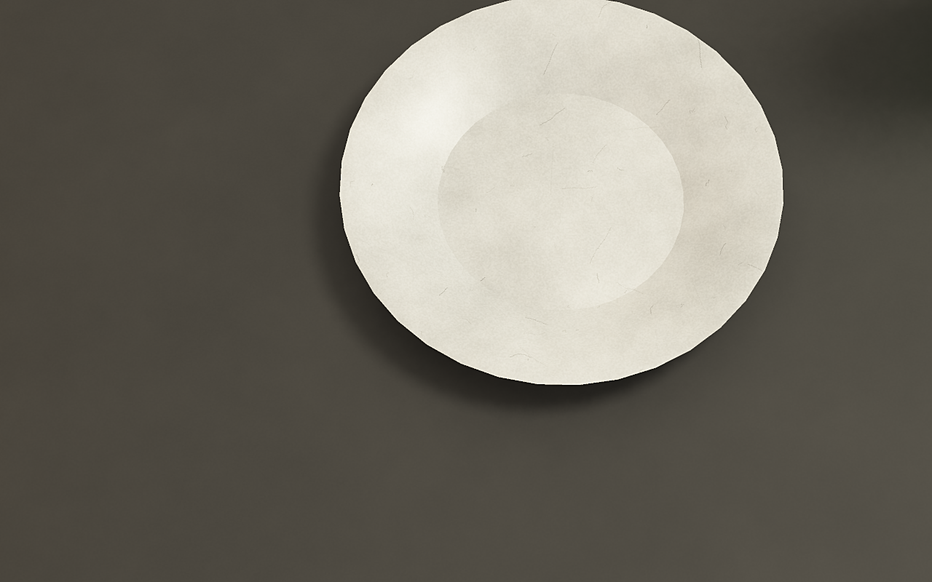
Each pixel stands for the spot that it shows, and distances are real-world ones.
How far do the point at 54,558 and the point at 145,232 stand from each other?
5.07 inches

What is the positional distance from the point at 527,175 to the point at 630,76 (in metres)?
0.055

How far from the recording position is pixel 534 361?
0.853 metres

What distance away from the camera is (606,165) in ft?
2.951

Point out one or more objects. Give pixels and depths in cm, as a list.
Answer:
- plate (561, 190): 89.5 cm

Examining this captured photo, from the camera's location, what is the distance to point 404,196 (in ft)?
2.915

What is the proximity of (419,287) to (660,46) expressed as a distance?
13.3 centimetres

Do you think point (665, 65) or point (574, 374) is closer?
point (574, 374)

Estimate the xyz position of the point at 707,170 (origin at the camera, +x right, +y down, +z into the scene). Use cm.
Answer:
(8.8, -4.4, 89.2)

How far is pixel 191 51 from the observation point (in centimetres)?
92.9

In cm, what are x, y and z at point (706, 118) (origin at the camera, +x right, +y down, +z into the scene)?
(8.9, -6.4, 89.9)

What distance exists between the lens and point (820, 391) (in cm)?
86.2

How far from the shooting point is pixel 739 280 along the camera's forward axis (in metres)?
0.864

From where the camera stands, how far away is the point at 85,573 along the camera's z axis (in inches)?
32.96

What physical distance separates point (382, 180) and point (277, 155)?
46 mm

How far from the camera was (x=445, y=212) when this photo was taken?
2.927 feet
